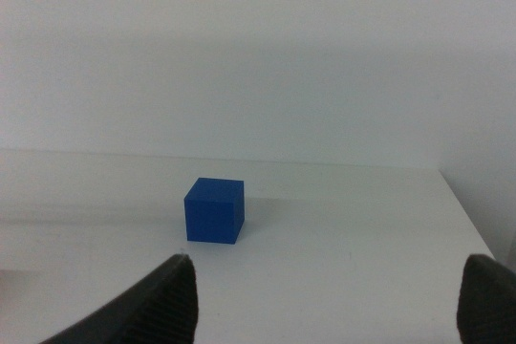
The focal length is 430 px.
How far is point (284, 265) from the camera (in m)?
0.425
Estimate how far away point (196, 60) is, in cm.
58.8
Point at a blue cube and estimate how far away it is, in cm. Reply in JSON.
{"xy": [214, 210], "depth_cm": 43.4}
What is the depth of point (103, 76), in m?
0.599
